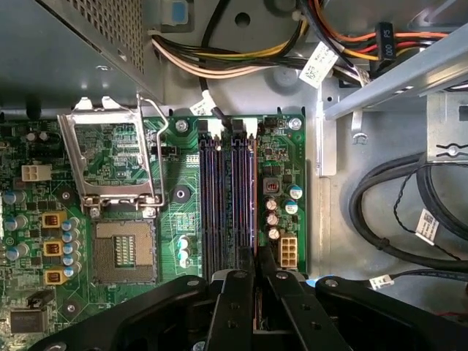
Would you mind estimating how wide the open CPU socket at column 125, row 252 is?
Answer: About 0.040 m.
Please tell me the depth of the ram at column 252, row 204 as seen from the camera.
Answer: About 0.171 m.
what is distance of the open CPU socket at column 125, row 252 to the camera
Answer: About 0.186 m.
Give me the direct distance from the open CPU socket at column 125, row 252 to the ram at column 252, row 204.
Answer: About 0.089 m.
